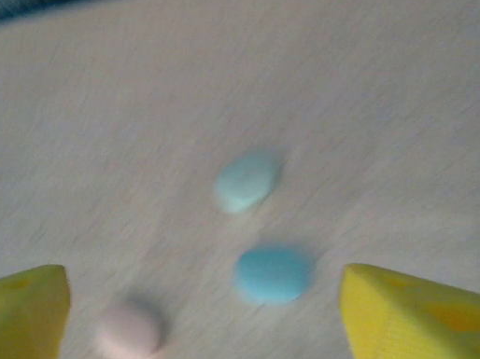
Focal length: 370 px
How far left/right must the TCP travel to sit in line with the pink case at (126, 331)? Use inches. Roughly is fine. 3 in to the left
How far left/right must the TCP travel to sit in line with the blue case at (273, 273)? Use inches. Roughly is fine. 2 in to the right
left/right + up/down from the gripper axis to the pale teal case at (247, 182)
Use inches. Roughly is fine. 2 in to the right, 4 in down
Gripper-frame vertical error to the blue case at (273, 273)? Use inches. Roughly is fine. 6 in down
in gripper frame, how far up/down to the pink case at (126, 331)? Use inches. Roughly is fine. 9 in down
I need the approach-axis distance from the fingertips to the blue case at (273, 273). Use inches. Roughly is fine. 6 in
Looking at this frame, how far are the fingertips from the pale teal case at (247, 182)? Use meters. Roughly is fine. 0.24 m
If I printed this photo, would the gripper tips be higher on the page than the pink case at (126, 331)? yes
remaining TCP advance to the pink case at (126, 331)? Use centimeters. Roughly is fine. 15 cm
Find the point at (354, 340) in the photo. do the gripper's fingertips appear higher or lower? higher
